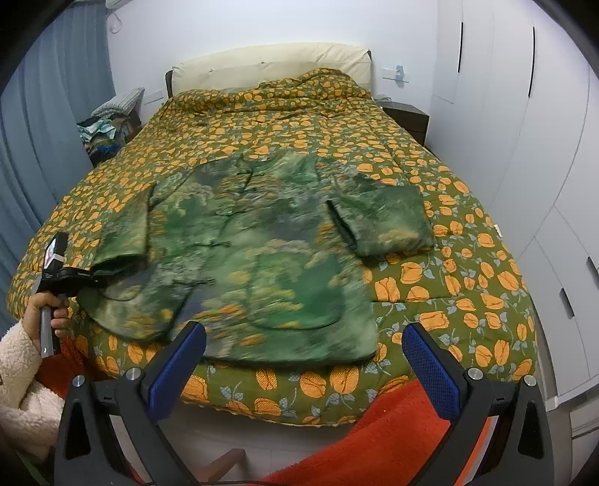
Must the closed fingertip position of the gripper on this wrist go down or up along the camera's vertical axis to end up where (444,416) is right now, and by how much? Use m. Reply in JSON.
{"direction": "down", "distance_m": 0.026}

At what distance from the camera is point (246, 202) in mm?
509

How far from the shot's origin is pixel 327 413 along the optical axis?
0.278m

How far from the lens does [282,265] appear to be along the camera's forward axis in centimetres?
38.8

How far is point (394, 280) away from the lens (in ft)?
1.311

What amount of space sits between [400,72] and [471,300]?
2177 millimetres

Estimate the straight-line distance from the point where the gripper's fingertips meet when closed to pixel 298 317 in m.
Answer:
0.201

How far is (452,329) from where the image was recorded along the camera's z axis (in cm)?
30.3

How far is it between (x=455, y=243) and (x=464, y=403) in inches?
19.77

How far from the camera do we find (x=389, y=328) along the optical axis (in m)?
0.336

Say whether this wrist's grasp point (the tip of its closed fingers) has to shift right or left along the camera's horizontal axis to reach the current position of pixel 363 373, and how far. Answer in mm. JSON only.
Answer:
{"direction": "right", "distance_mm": 84}

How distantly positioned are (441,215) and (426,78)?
2038 millimetres

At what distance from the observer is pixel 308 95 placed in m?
1.291

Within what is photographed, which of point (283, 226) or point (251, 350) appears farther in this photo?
point (283, 226)

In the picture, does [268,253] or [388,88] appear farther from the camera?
[388,88]

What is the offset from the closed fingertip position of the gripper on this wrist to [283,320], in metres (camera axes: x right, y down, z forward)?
(-0.030, 0.053, 0.191)

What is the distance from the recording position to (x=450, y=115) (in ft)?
4.624

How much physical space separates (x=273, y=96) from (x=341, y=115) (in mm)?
477

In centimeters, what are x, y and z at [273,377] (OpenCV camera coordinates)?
(-4.1, 16.6, 29.1)

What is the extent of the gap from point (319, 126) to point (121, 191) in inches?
36.45

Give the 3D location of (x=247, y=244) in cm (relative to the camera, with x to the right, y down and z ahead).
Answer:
(-10.5, -2.6, 42.6)

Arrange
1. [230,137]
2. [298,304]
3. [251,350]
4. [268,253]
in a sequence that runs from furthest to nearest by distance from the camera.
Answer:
1. [230,137]
2. [268,253]
3. [298,304]
4. [251,350]

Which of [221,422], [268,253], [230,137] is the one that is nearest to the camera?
[268,253]

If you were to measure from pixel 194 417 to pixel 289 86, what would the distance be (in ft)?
6.298

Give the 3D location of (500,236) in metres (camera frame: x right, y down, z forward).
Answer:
(0.532, -0.058, 0.452)

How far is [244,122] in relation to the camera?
107.7 cm

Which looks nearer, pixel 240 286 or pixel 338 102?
pixel 240 286
